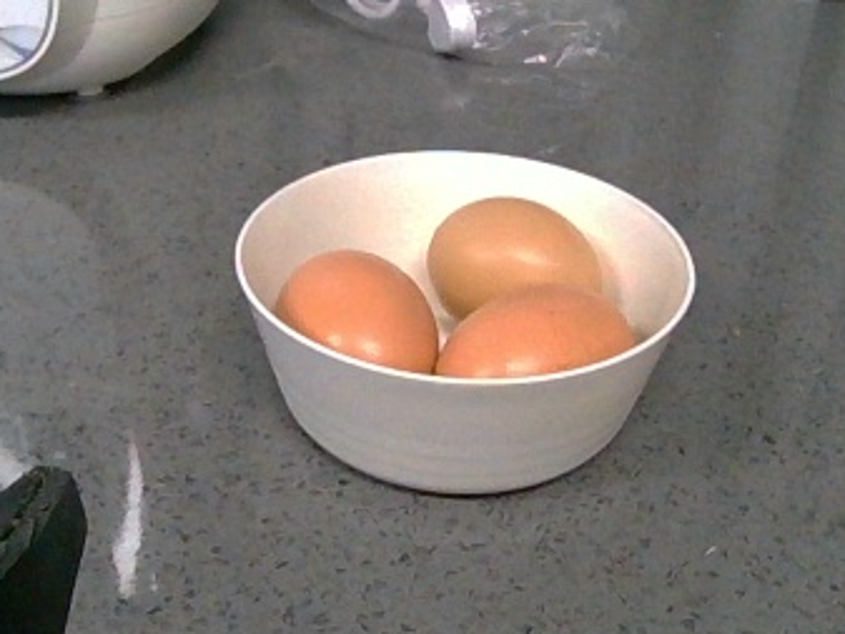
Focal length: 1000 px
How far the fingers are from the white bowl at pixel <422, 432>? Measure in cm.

12.9

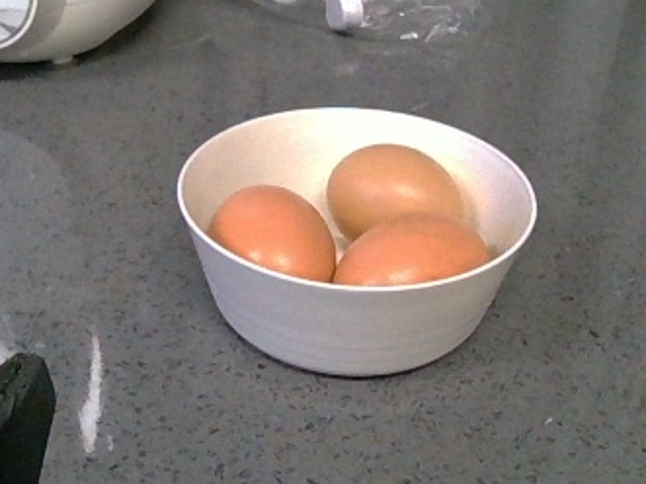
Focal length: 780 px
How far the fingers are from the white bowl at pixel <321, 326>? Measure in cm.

12.7

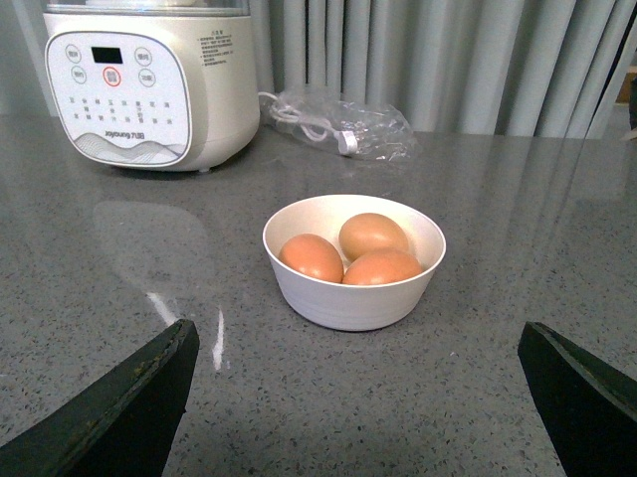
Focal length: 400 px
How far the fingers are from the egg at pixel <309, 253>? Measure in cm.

15.1

